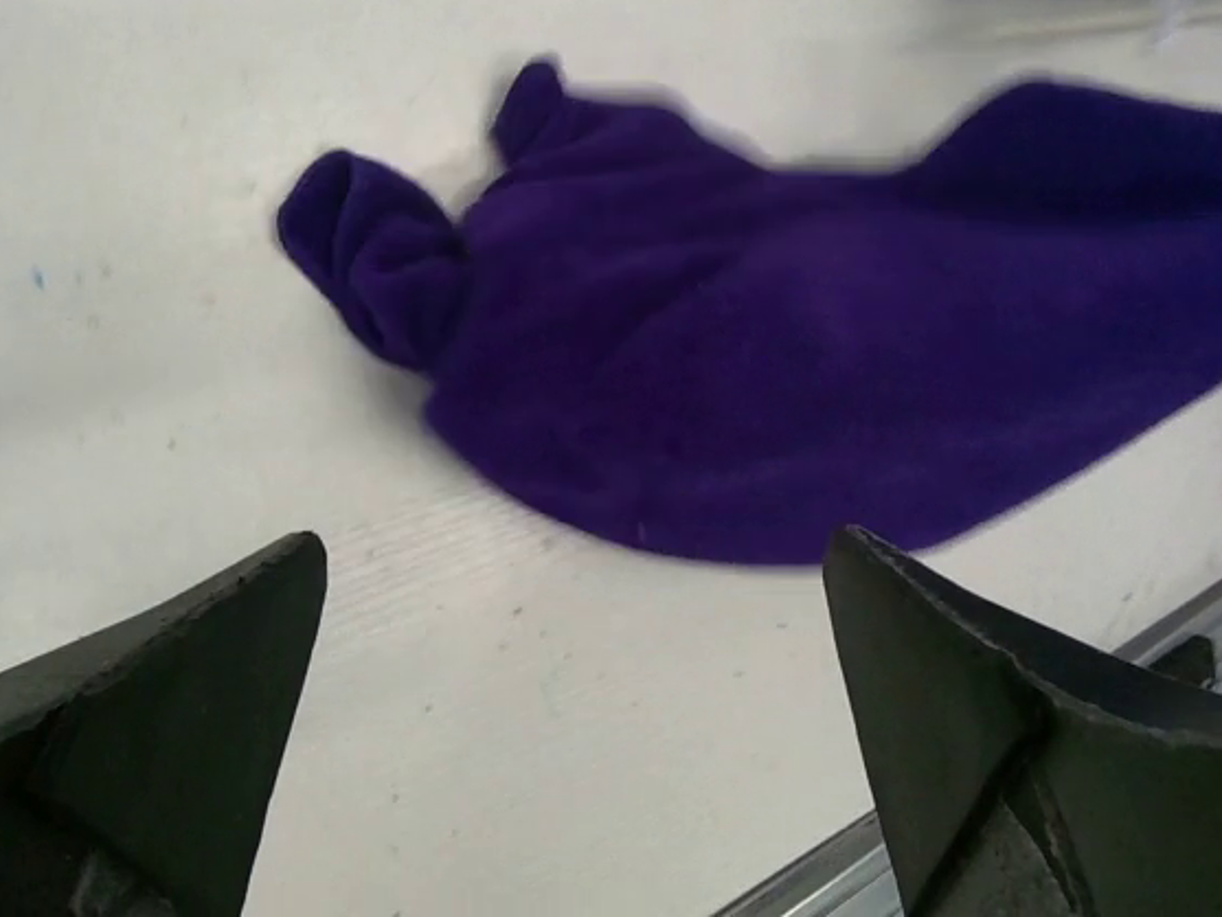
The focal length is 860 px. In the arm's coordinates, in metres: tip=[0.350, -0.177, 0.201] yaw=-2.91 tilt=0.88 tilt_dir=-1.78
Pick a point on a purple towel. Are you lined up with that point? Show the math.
Purple towel: pixel (786, 369)
Where the gripper would land if lowered straight down: (359, 433)
Offset right in the image ≈ 0.149 m
Offset up in the image ≈ 0.023 m
Image right, in the arm's axes = (cos(yaw), sin(yaw)) = (cos(-2.91), sin(-2.91)) = (-0.973, -0.230)
Image up, in the arm's axes = (-sin(yaw), cos(yaw)) = (0.230, -0.973)
Move = offset right * image right + offset up * image up = 0.149 * (-0.973, -0.230) + 0.023 * (0.230, -0.973) = (-0.140, -0.057) m
Target = tip + move = (0.350, -0.177) + (-0.140, -0.057) = (0.210, -0.234) m
Length of the move = sqrt((-0.140)^2 + (-0.057)^2) = 0.151 m
Lined up (within 0.02 m)? 0.151 >= 0.02, so no
